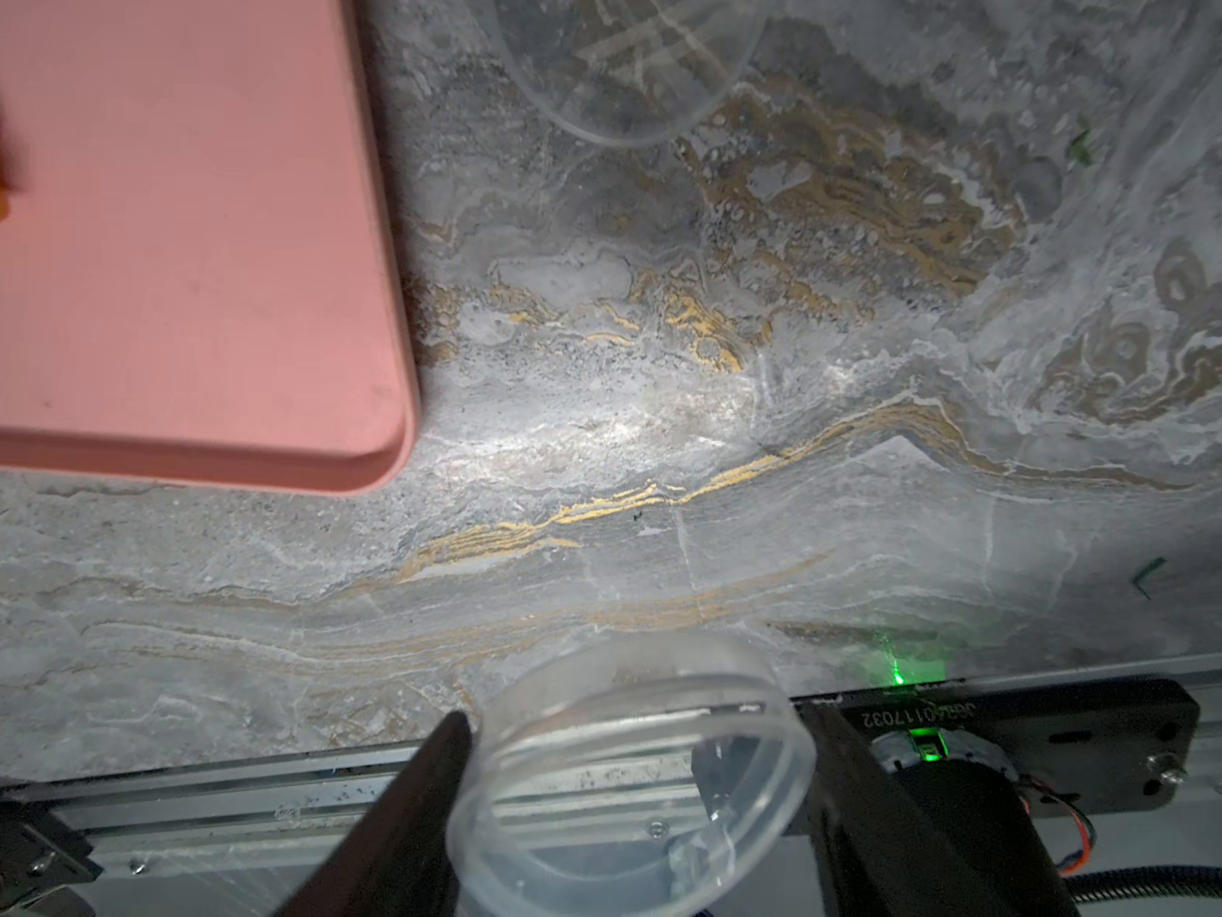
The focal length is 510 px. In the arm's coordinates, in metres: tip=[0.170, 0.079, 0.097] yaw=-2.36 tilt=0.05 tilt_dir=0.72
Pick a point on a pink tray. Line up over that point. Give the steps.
Pink tray: pixel (167, 329)
Where the gripper would land: (659, 478)
Offset right in the image ≈ -0.159 m
Offset up in the image ≈ 0.045 m
Image right, in the arm's axes = (cos(yaw), sin(yaw)) = (cos(-2.36), sin(-2.36)) = (-0.710, -0.704)
Image up, in the arm's axes = (-sin(yaw), cos(yaw)) = (0.704, -0.710)
Move = offset right * image right + offset up * image up = -0.159 * (-0.710, -0.704) + 0.045 * (0.704, -0.710) = (0.145, 0.080) m
New position = tip + move = (0.170, 0.079) + (0.145, 0.080) = (0.315, 0.159) m
Length of the move = sqrt(0.145^2 + 0.080^2) = 0.166 m
Lined up before moving (within 0.02 m)? 0.166 >= 0.02, so no
